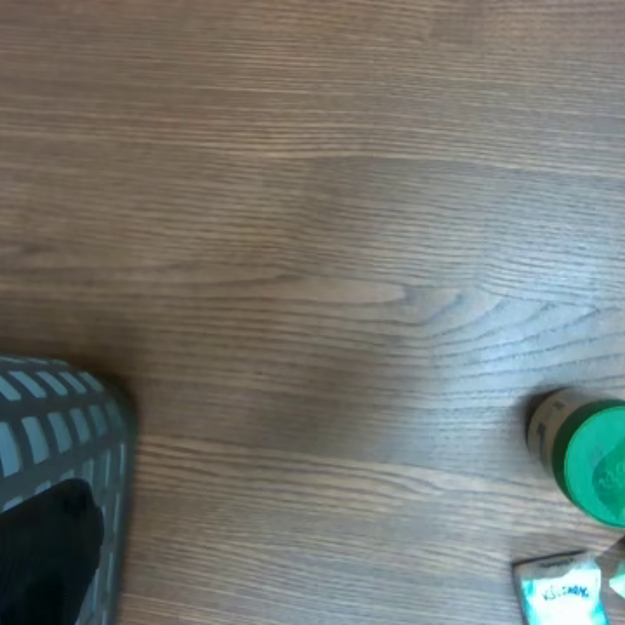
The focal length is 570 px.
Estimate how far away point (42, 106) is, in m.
0.401
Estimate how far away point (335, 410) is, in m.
0.388
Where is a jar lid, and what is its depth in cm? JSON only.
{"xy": [622, 460], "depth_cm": 29.7}
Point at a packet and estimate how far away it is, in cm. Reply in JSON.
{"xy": [559, 578], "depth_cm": 35.3}
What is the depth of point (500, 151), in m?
0.387
